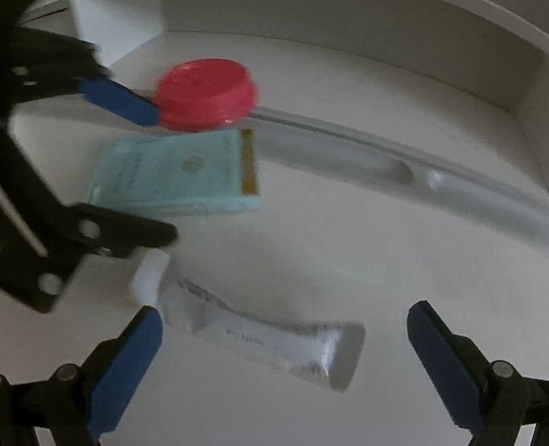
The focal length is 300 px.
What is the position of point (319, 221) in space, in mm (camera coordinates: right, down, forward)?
(23, -1, 152)

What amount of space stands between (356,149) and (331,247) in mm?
79

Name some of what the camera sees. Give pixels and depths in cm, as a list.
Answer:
- tube (263, 335): 11.7 cm

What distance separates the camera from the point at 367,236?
5.81 inches

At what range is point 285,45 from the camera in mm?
291

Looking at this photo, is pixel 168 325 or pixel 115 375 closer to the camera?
pixel 115 375

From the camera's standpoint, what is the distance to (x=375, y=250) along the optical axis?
0.467ft

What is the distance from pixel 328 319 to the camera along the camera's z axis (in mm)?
122

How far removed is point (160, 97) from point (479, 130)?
0.267m

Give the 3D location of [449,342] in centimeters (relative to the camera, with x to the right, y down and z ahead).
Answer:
(5.0, 3.4, 7.2)

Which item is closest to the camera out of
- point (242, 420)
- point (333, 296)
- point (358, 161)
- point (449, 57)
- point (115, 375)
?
point (115, 375)

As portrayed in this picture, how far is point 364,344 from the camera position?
0.378 feet

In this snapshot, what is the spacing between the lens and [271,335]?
0.117 meters

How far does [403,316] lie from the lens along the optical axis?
12.3cm

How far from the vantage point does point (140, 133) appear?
0.191m

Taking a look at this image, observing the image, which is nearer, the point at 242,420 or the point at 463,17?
the point at 242,420

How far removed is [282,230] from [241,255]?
0.077ft

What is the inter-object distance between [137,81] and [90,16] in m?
0.098
